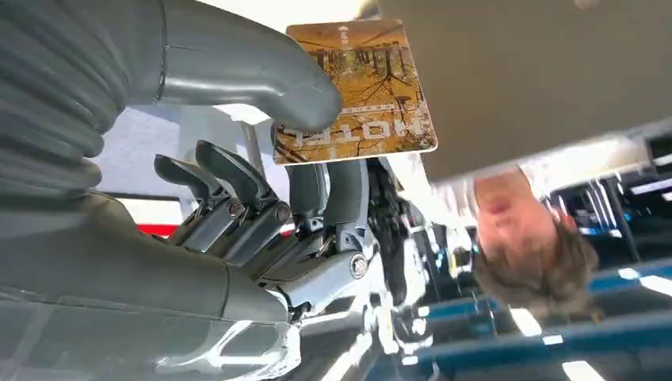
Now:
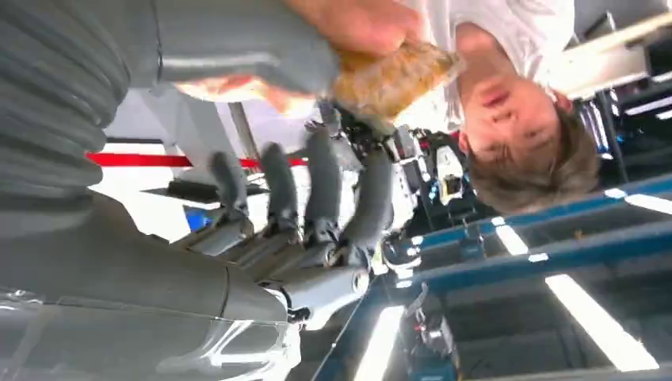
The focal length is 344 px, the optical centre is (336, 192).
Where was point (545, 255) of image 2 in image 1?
[560, 338]
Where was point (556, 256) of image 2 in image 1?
[572, 340]
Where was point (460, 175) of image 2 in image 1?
[469, 248]
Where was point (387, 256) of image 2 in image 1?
[397, 332]
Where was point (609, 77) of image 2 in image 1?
[613, 164]
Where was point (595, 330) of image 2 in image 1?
out of view
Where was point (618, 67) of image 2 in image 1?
[622, 156]
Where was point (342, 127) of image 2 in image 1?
hidden
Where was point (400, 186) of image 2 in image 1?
[413, 262]
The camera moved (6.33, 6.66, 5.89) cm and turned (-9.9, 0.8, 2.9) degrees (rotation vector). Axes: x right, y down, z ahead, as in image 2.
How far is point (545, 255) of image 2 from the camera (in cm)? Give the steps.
Match in image 1: (560, 338)
Lens distortion: small
Without the rotation = (560, 338) rotated by (9.9, -0.8, -2.9) degrees = (547, 261)
Disparity in y = 261 - 255 = 6 px, too small to triangulate
Estimated depth ≈ 330.6 cm
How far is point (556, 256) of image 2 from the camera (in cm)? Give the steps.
Match in image 1: (572, 340)
Lens distortion: small
Without the rotation = (572, 340) rotated by (9.9, -0.8, -2.9) degrees = (558, 262)
Disparity in y = 262 - 256 = 6 px, too small to triangulate
Estimated depth ≈ 329.0 cm
